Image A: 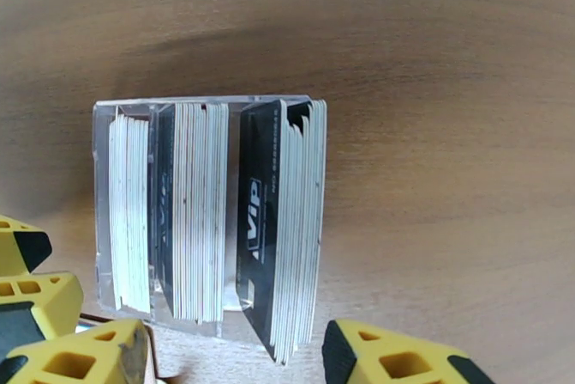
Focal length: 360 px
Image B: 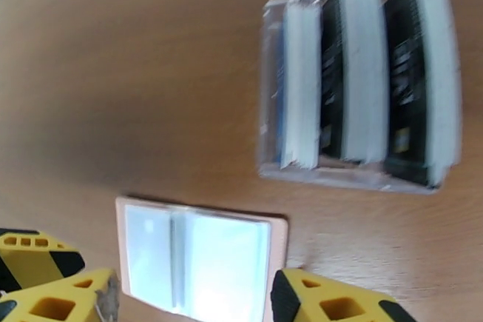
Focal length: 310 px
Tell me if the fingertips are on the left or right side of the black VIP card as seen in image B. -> left
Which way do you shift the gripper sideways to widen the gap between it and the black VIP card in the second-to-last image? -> right
